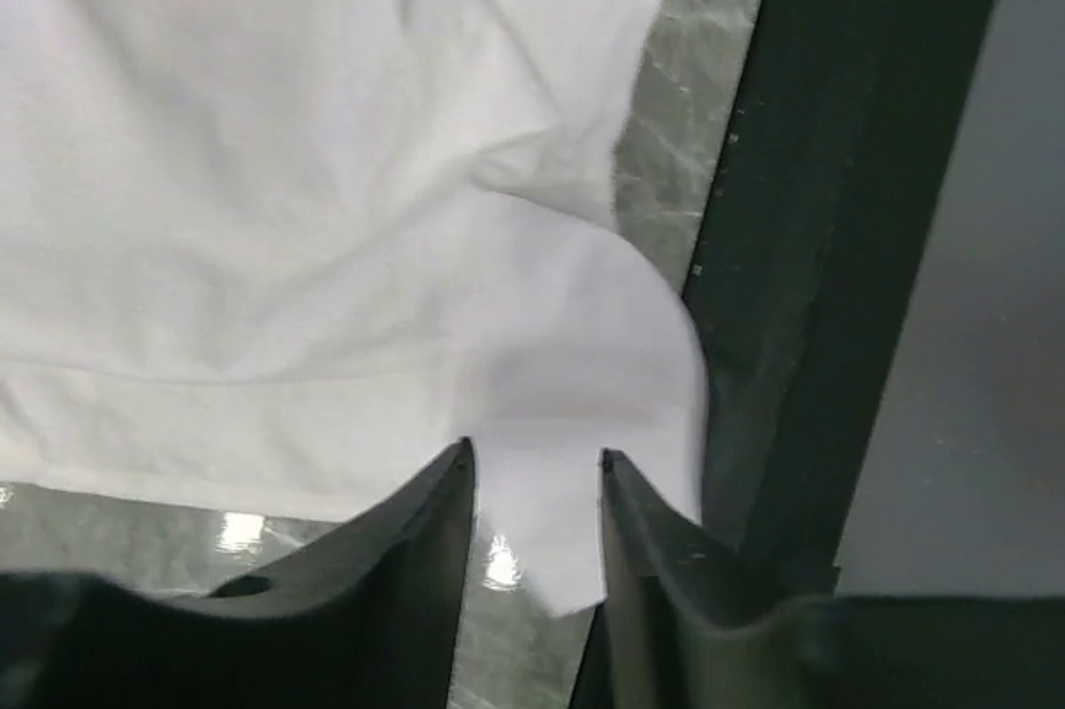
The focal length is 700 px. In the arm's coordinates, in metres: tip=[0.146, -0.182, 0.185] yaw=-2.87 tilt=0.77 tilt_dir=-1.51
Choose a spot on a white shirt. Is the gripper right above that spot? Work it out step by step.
White shirt: pixel (321, 183)
Going straight down, the gripper lands at: (481, 369)
Gap right in the picture ≈ -0.068 m
Gap up in the picture ≈ 0.082 m
Picture right, in the arm's axes = (cos(yaw), sin(yaw)) = (cos(-2.87), sin(-2.87)) = (-0.963, -0.268)
Picture up, in the arm's axes = (-sin(yaw), cos(yaw)) = (0.268, -0.963)
Move = gap right · picture right + gap up · picture up = -0.068 · (-0.963, -0.268) + 0.082 · (0.268, -0.963) = (0.087, -0.061) m
New position = tip + move = (0.146, -0.182) + (0.087, -0.061) = (0.233, -0.243) m
Distance to move = √(0.087² + (-0.061)²) = 0.106 m
Lined up (within 0.02 m)? 0.106 ≥ 0.02, so no
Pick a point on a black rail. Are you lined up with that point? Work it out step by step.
Black rail: pixel (833, 270)
Going straight down, the gripper lands at: (481, 369)
Gap right in the picture ≈ 0.175 m
Gap up in the picture ≈ 0.048 m
Picture right, in the arm's axes = (cos(yaw), sin(yaw)) = (cos(-2.87), sin(-2.87)) = (-0.963, -0.268)
Picture up, in the arm's axes = (-sin(yaw), cos(yaw)) = (0.268, -0.963)
Move = gap right · picture right + gap up · picture up = 0.175 · (-0.963, -0.268) + 0.048 · (0.268, -0.963) = (-0.156, -0.093) m
New position = tip + move = (0.146, -0.182) + (-0.156, -0.093) = (-0.010, -0.275) m
Distance to move = √((-0.156)² + (-0.093)²) = 0.182 m
Lined up (within 0.02 m)? 0.182 ≥ 0.02, so no
